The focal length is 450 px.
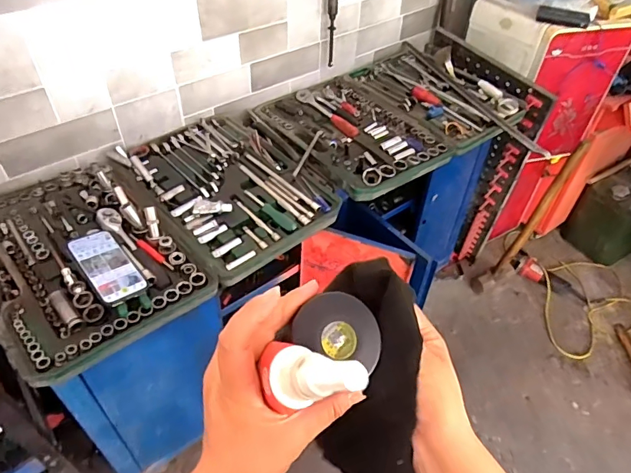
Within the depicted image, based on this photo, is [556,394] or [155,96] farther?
[556,394]

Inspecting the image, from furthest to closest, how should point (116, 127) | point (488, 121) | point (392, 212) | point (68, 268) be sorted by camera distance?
point (392, 212)
point (488, 121)
point (116, 127)
point (68, 268)

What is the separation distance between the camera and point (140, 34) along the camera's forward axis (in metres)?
0.934

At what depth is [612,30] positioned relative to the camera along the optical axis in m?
1.352

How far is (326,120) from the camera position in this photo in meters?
1.217

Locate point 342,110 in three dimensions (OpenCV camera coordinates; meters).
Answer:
(0.076, -0.349, 1.241)

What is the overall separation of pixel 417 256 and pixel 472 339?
84.7 cm

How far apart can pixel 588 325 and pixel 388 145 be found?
1154 mm

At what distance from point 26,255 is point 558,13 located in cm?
155.6

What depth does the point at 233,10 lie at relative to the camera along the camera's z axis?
104.8 cm

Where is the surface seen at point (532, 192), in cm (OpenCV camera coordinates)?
(91.5, -18.5, 188.3)

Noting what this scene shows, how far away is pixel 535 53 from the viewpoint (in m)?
1.389

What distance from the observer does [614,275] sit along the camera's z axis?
6.007 ft

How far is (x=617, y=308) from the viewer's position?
1733 mm

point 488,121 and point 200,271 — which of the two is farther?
point 488,121

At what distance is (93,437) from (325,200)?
2.326 ft

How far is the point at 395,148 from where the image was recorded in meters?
1.124

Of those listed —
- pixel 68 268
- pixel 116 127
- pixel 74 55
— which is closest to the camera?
pixel 68 268

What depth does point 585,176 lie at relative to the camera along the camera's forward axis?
1.805m

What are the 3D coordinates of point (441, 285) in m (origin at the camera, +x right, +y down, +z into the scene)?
(0.514, 0.201, 1.828)

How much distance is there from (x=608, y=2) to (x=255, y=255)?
1730 mm

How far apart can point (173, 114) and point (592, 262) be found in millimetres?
1752

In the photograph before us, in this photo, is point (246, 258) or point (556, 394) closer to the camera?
point (246, 258)
